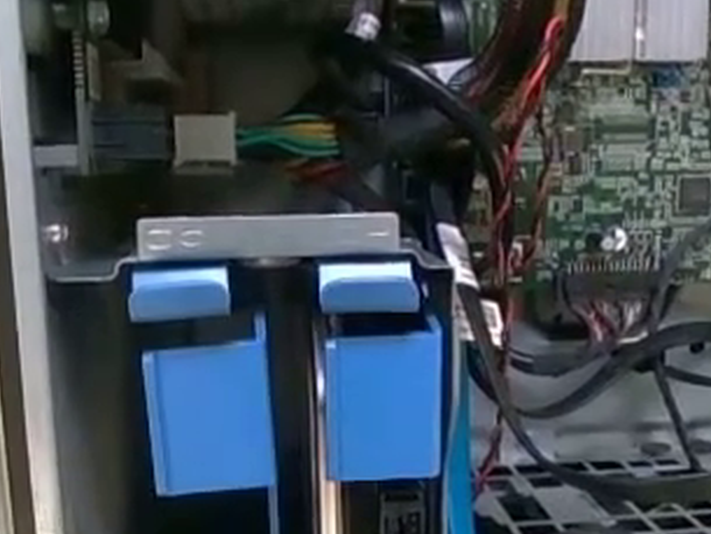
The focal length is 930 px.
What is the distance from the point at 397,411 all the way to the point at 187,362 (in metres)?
0.038

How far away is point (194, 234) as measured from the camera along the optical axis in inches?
6.14

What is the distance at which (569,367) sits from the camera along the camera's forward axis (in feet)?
0.984

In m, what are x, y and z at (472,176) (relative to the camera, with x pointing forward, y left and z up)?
(0.257, -0.032, 0.025)

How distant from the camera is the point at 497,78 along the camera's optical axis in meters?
0.234

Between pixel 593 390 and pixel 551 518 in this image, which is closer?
pixel 551 518

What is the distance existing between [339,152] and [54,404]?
11.2cm

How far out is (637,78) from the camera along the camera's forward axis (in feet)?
0.981

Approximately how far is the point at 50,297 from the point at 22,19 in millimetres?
41

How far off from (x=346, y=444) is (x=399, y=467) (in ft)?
0.035

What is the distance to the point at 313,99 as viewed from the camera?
279 millimetres

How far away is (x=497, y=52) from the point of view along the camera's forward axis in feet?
0.766

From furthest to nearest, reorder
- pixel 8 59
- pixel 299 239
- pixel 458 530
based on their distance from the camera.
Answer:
pixel 458 530 > pixel 299 239 > pixel 8 59

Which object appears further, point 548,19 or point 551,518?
point 551,518

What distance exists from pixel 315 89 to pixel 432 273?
12.9cm

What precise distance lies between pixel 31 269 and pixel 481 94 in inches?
5.13

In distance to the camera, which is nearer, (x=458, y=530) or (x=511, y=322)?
(x=458, y=530)

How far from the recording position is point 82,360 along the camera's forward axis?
165mm

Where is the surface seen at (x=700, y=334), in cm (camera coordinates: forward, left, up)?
(31.3, -11.7, -2.3)

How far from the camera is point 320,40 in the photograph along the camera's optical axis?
28.1 cm

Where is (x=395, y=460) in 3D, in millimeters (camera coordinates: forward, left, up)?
(163, -7, -35)

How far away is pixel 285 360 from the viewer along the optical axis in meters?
0.172

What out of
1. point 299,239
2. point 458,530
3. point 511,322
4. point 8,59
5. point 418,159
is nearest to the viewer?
point 8,59
